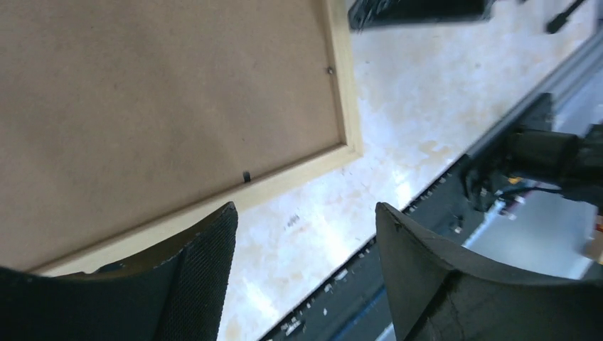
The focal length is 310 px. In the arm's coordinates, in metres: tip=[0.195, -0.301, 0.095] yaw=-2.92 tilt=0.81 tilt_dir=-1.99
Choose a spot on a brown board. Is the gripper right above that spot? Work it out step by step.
Brown board: pixel (170, 95)
Where the gripper would land: (247, 175)
Error right in the image ≈ -0.045 m
Error up in the image ≈ 0.054 m
Image right, in the arm's axes = (cos(yaw), sin(yaw)) = (cos(-2.92), sin(-2.92)) = (-0.976, -0.220)
Image up, in the arm's axes = (-sin(yaw), cos(yaw)) = (0.220, -0.976)
Move = error right × image right + error up × image up = -0.045 × (-0.976, -0.220) + 0.054 × (0.220, -0.976) = (0.056, -0.043) m
Goal = tip + move = (0.195, -0.301) + (0.056, -0.043) = (0.251, -0.344) m
Distance to move = √(0.056² + (-0.043)²) = 0.071 m
Lined up (within 0.02 m)? 0.071 ≥ 0.02, so no
